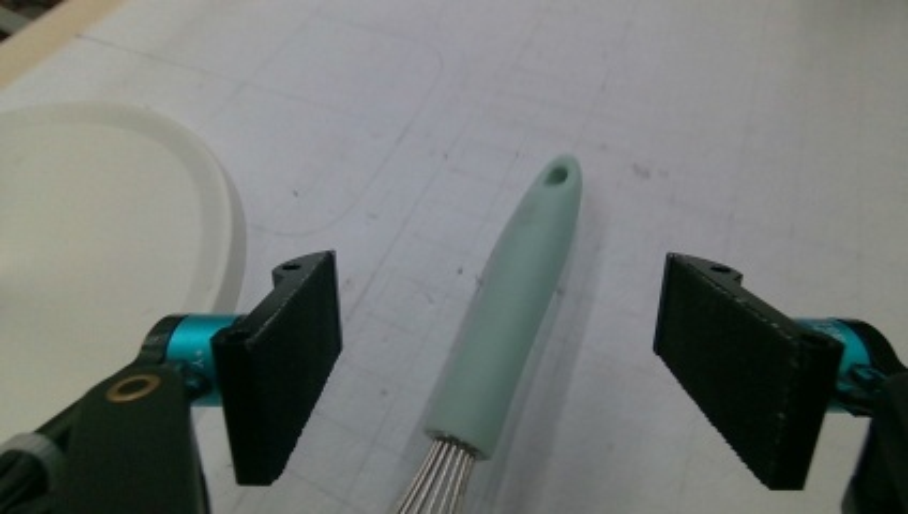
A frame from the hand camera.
How wide does the hand have to open to take the pale green handle, in inches?
Answer: 0.9 in
Looking at this photo, what's the depth of the pale green handle, in inches?
Answer: 6.0 in
